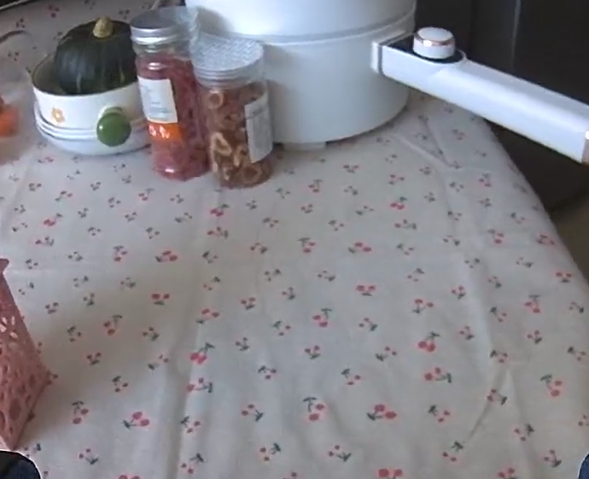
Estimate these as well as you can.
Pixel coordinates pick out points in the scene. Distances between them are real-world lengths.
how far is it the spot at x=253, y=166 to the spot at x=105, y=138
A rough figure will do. 5 inches
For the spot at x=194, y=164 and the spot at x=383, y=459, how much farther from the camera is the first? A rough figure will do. 9 inches
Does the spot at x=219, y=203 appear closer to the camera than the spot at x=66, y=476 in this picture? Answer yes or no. no
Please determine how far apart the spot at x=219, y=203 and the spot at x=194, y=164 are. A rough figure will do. 2 inches
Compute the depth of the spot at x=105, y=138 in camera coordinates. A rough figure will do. 21 inches
